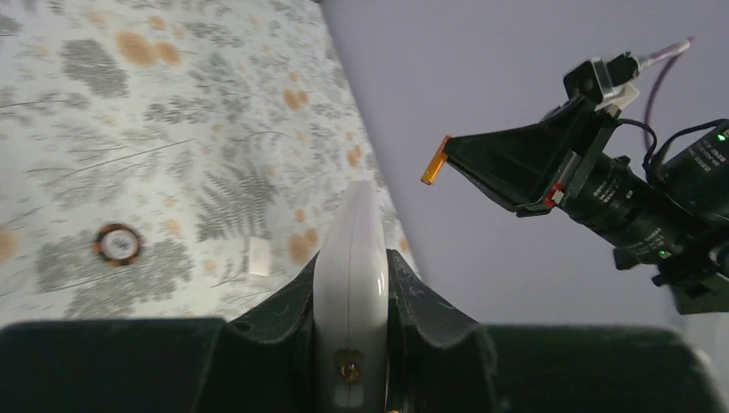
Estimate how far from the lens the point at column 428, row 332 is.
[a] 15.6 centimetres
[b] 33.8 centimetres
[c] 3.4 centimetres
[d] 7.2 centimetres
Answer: d
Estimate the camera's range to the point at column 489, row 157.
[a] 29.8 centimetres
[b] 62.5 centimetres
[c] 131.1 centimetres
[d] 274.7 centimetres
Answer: a
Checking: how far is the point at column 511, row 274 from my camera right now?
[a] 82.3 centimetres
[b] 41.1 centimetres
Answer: a
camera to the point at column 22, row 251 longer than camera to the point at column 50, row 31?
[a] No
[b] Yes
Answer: a
